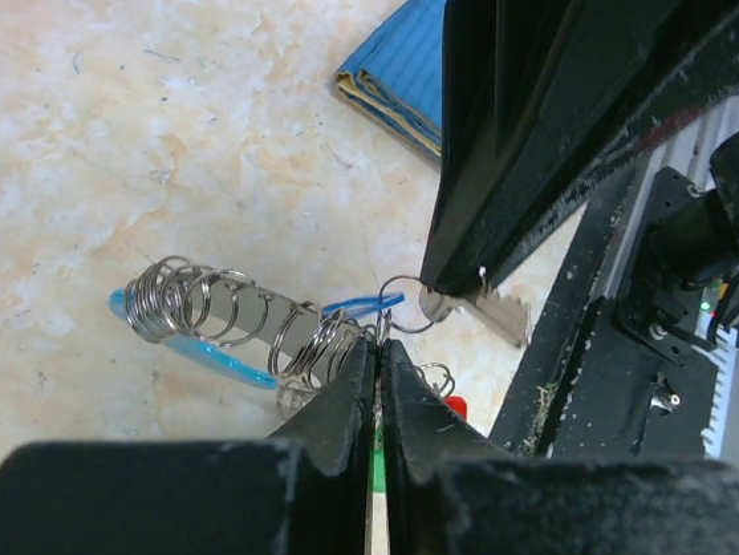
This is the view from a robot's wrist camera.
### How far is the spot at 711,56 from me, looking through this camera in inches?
The distance between the lens and the spot at 711,56 is 3.4 inches.

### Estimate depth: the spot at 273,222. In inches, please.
The camera sees the spot at 273,222 at a depth of 13.5 inches.

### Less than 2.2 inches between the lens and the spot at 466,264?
Nope.

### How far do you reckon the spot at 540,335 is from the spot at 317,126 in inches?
A straight line from the spot at 540,335 to the spot at 317,126 would be 9.0 inches long.

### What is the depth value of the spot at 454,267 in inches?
The distance between the camera and the spot at 454,267 comes out to 4.7 inches.

